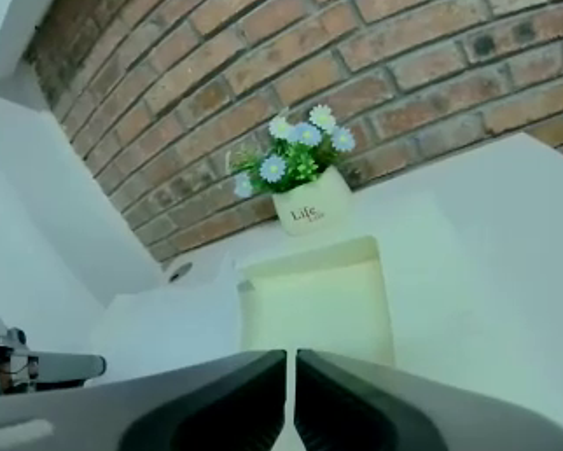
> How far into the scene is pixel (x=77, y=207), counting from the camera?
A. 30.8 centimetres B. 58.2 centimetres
B. 58.2 centimetres
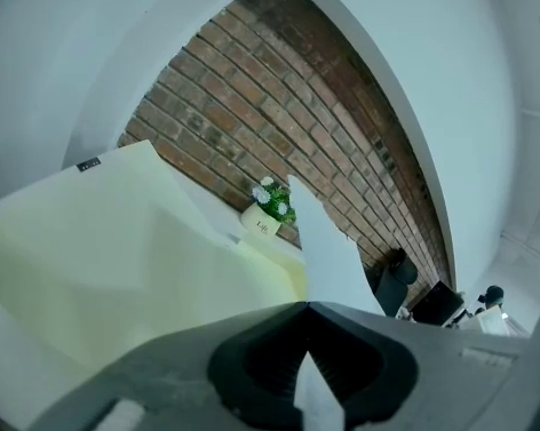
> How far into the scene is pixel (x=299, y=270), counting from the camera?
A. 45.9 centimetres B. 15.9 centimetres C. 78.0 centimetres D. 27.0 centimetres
A. 45.9 centimetres
